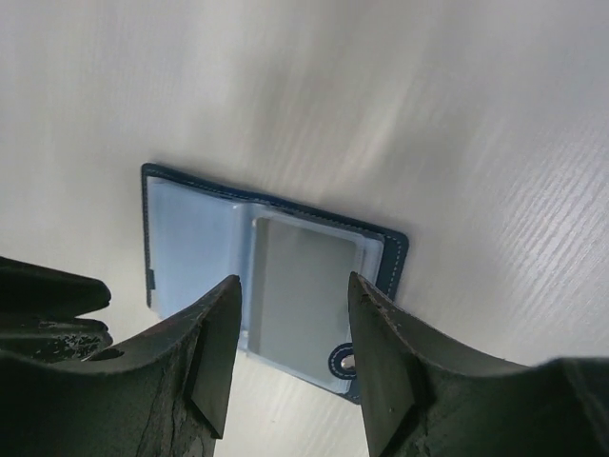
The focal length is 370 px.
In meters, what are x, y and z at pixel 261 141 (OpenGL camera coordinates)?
(-0.022, 0.046, -0.189)

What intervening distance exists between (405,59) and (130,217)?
7.52 inches

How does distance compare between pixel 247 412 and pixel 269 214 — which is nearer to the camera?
pixel 269 214

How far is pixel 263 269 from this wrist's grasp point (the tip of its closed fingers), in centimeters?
5.5

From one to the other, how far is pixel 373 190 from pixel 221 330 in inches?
3.90

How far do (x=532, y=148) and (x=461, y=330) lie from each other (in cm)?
8.7

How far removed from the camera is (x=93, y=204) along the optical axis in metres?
0.26

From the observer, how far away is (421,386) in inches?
2.46

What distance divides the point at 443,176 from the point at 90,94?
0.696 feet

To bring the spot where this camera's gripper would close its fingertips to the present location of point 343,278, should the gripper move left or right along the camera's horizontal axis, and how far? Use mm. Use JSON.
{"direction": "right", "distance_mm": 23}

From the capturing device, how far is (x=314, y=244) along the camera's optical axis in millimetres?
184

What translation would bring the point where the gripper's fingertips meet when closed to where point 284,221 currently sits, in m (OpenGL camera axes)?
(-0.006, 0.025, -0.038)

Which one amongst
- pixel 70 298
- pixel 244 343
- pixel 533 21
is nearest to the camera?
pixel 533 21

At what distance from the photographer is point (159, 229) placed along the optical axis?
22.2 cm

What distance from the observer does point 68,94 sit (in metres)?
0.23

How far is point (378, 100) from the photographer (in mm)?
160

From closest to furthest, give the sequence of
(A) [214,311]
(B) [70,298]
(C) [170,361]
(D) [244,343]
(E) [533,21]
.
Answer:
(C) [170,361] < (A) [214,311] < (E) [533,21] < (B) [70,298] < (D) [244,343]

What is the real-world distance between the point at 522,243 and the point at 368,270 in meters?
0.07

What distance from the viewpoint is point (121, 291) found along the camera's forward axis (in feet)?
0.89

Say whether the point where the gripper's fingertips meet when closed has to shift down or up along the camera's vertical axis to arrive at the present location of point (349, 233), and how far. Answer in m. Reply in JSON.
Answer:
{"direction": "up", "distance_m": 0.019}

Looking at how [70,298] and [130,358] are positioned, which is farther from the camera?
[70,298]

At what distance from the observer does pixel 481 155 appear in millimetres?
150

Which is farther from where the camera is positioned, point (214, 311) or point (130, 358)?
point (214, 311)

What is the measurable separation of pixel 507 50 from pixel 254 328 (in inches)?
7.08

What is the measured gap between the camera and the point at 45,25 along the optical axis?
22.6 centimetres

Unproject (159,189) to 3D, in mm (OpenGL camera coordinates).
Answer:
(-83, 24, -212)

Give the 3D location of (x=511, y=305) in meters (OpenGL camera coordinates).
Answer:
(0.091, -0.032, -0.163)
